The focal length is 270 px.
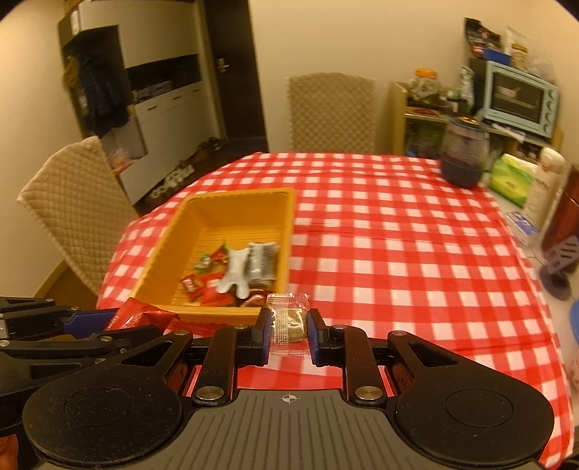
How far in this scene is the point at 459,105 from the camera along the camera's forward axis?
0.925 m

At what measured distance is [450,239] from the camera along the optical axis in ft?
1.398

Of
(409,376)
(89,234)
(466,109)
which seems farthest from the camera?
(466,109)

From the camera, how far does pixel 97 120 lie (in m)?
1.591

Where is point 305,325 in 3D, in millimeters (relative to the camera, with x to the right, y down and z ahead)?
(8, 37, 128)

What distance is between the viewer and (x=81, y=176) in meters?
0.764

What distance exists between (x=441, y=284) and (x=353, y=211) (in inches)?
8.99

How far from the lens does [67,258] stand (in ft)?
2.287

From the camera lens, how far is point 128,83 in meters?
1.646

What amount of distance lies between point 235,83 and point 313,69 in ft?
6.617

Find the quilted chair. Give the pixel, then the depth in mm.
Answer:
(72, 202), 731 mm

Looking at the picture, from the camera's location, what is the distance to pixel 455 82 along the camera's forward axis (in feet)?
3.407

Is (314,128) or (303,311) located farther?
(314,128)

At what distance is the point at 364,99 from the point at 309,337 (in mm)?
1280

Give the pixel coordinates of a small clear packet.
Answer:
(288, 321)

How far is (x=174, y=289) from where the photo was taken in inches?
15.60

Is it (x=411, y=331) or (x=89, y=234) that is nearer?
(x=411, y=331)

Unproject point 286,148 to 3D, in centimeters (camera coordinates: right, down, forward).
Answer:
(-2.1, -61.8, 157.8)

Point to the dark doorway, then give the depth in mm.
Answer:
(235, 72), 2682 mm

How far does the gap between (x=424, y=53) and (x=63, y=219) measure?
1.777 meters
